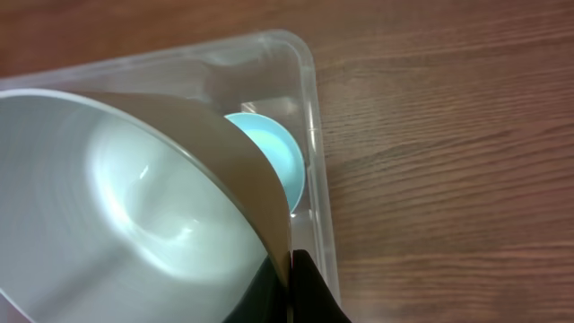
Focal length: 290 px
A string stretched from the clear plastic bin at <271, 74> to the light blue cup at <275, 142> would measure 7.0 cm.
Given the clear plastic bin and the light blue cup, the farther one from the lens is the light blue cup.
